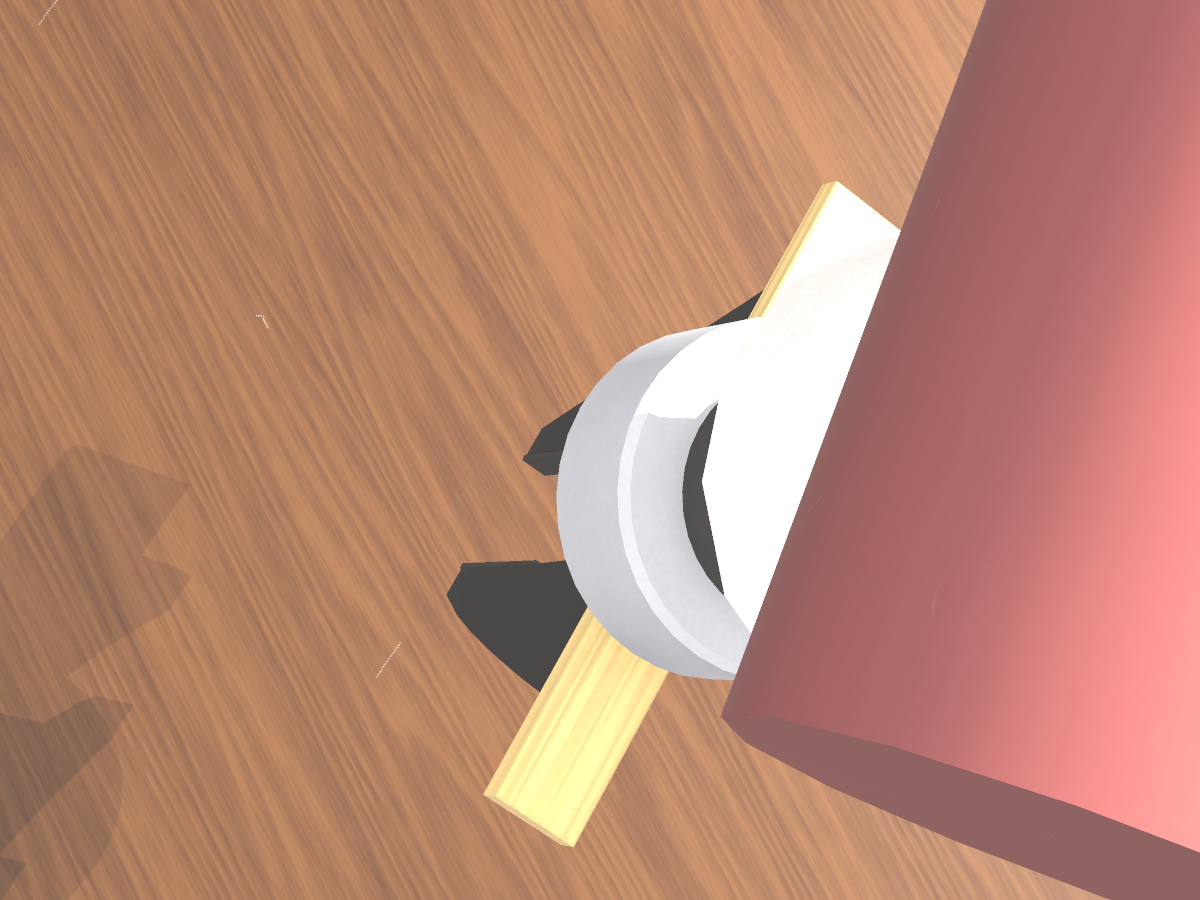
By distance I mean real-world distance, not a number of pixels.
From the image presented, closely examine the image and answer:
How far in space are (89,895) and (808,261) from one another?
0.250 meters

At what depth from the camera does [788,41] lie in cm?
67.3

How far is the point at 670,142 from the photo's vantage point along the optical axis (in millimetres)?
668

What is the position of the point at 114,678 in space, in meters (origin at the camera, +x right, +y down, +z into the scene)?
(-0.111, 0.052, 0.645)

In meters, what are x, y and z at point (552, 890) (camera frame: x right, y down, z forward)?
(-0.011, 0.099, 0.637)

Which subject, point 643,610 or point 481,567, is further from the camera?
point 481,567

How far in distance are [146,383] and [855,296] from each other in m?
0.307

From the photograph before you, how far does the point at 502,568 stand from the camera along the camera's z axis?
530mm

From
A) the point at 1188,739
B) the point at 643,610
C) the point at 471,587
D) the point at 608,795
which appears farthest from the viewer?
the point at 608,795

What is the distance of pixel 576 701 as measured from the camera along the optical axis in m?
0.465

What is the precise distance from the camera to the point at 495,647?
1.668ft

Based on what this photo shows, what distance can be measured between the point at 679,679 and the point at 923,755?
0.338 metres

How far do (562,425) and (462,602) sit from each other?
0.041m

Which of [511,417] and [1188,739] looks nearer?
[1188,739]

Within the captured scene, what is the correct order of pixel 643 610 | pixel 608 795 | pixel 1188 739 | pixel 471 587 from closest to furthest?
pixel 1188 739, pixel 643 610, pixel 471 587, pixel 608 795

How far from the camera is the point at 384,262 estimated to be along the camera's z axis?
663 millimetres

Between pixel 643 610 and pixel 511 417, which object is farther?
pixel 511 417

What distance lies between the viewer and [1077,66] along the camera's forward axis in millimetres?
332

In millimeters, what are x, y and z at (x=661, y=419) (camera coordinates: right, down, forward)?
(10, -5, 445)

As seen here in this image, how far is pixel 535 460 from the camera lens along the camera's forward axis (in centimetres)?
55.3

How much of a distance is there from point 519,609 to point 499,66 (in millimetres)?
202

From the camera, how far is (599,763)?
46.6cm
